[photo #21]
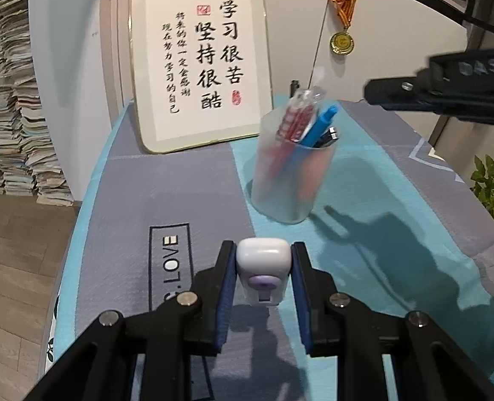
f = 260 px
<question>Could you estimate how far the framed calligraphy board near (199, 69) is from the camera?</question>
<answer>Seen from the camera, the framed calligraphy board near (199, 69) lies at a depth of 11.9 inches.</answer>
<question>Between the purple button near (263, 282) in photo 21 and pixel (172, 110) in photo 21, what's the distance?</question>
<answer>The 3D distance between the purple button near (263, 282) in photo 21 and pixel (172, 110) in photo 21 comes to 10.4 inches.</answer>
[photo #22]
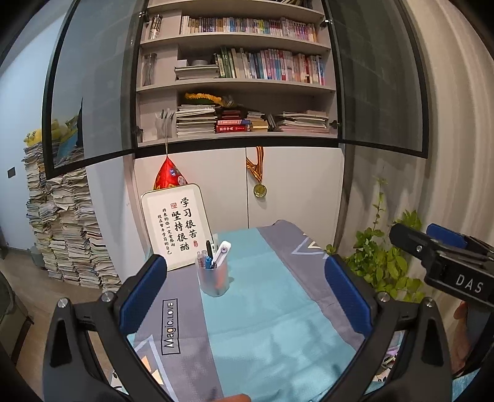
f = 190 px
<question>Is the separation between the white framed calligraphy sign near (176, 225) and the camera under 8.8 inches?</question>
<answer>no</answer>
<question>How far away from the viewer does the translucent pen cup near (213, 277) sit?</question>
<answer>The translucent pen cup near (213, 277) appears at a camera distance of 15.7 inches.</answer>
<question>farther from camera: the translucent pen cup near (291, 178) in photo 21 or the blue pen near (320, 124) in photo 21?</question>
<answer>Comparing the blue pen near (320, 124) in photo 21 and the translucent pen cup near (291, 178) in photo 21, the more distant object is the translucent pen cup.</answer>
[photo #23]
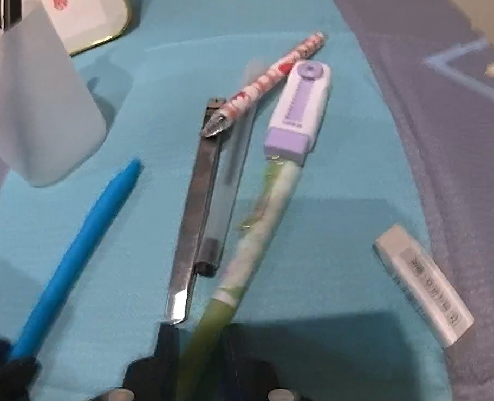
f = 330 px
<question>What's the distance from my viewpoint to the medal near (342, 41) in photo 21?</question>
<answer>The medal near (342, 41) in photo 21 appears at a camera distance of 21.5 inches.</answer>
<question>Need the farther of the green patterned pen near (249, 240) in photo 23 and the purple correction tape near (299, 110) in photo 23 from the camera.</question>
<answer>Of the green patterned pen near (249, 240) in photo 23 and the purple correction tape near (299, 110) in photo 23, the more remote from the camera is the purple correction tape.</answer>
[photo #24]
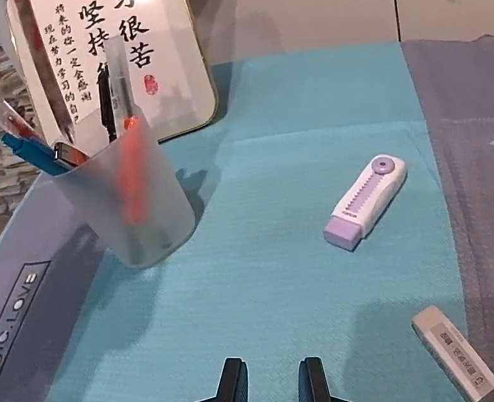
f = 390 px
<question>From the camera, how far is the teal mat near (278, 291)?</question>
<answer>The estimated depth of the teal mat near (278, 291) from the camera is 8.6 inches.</answer>
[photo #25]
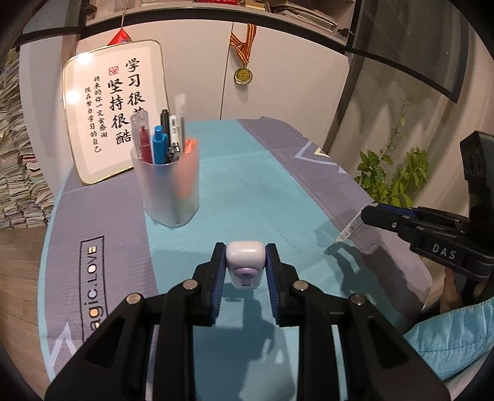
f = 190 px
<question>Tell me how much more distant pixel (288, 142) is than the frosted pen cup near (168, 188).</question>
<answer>Pixel (288, 142) is more remote from the camera than the frosted pen cup near (168, 188) by 10.1 inches.</answer>
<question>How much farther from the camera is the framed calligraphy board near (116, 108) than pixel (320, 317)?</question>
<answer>From the viewpoint, the framed calligraphy board near (116, 108) is farther than pixel (320, 317) by approximately 6.9 inches.</answer>
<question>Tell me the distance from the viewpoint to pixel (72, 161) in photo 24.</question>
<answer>The picture puts pixel (72, 161) in photo 24 at a depth of 8.1 inches.</answer>
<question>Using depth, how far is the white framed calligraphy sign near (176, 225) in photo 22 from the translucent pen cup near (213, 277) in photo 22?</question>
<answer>The estimated distance from the translucent pen cup near (213, 277) in photo 22 to the white framed calligraphy sign near (176, 225) in photo 22 is 8.5 inches.</answer>
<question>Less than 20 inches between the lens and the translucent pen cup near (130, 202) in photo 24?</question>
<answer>yes</answer>
